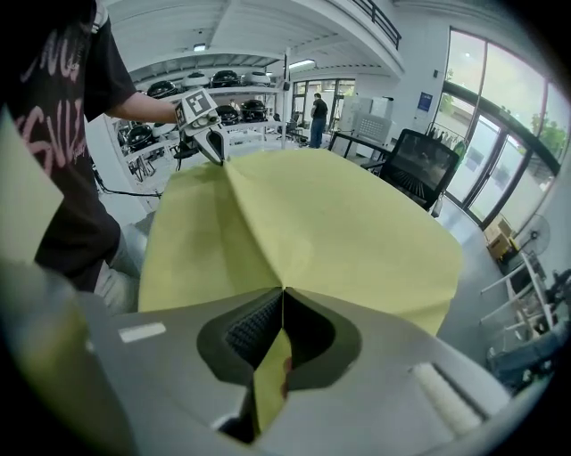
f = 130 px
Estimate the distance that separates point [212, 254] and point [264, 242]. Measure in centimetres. 8.1 centimetres
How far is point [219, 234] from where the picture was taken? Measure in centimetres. 21.4 centimetres
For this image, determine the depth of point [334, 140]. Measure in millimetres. 1436 millimetres
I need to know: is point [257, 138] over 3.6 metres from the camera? no
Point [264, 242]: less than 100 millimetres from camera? no
